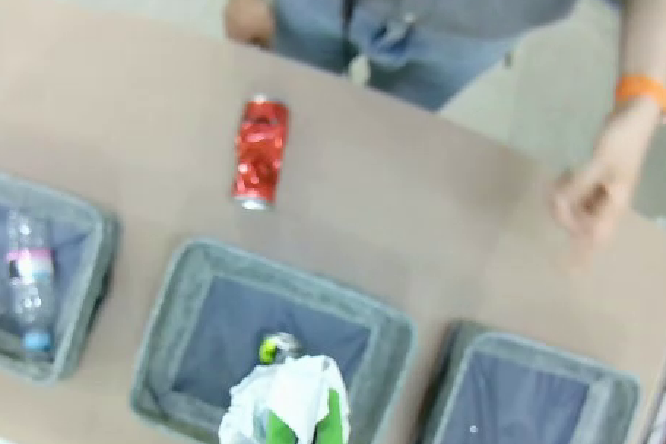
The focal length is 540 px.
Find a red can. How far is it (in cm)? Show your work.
Pixel: (263, 126)
Edge pixels: (248, 208), (268, 97)
Size in the image = sqrt((268 - 248)^2 + (208 - 97)^2) = 113 px
Actual size ≈ 13.5 cm
Distance from the camera = focal length * actual size / size in the image = 540 * 13.5 / 113 = 64.5 cm
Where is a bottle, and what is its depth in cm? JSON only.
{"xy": [27, 232], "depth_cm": 60.6}
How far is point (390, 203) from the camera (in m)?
0.66
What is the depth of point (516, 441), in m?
0.66
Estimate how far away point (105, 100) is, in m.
0.65
